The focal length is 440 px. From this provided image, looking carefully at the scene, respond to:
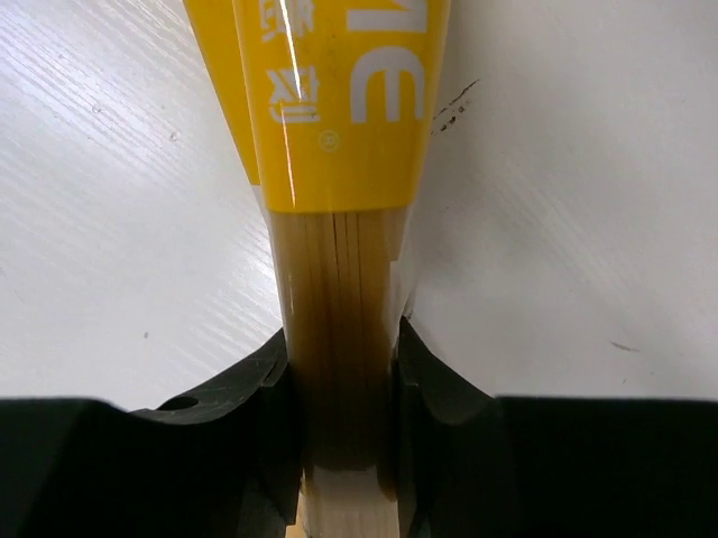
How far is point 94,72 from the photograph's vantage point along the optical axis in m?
0.123

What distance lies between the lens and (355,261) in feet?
0.306

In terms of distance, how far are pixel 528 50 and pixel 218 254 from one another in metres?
0.117

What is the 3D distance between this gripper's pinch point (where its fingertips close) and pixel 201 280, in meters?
0.057

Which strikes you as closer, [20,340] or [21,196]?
[21,196]

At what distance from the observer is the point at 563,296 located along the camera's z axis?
0.164m

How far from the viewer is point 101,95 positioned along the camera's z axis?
0.127 m

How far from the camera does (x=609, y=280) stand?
0.529 feet

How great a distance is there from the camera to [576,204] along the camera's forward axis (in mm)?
146

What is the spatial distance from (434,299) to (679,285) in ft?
0.301

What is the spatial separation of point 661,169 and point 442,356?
0.101m

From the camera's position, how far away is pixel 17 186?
0.139 metres

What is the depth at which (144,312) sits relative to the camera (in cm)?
16.4

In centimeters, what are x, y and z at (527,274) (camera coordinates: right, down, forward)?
(5.7, 0.3, 15.9)

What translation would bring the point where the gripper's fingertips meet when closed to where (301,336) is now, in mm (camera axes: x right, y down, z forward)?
(-9, -3, -50)

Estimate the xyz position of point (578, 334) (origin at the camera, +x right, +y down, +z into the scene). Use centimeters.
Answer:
(8.3, 2.7, 17.3)

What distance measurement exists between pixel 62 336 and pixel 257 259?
86 mm

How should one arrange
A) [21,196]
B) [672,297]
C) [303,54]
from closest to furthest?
[303,54], [21,196], [672,297]

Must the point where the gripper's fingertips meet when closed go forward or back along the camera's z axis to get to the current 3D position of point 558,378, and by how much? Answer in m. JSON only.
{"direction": "forward", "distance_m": 0.036}

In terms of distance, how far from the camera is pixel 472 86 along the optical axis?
0.127 metres

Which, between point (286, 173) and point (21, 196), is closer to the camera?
point (286, 173)

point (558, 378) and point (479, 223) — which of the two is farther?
point (558, 378)

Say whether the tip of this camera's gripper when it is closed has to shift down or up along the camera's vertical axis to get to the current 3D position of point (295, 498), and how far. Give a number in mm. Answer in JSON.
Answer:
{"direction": "down", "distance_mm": 36}

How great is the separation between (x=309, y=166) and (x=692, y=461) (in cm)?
7.3

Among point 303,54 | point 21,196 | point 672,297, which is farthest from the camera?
point 672,297

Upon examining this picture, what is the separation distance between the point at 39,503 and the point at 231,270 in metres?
0.130

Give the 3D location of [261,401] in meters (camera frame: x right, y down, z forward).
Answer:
(-0.018, 0.023, 0.075)
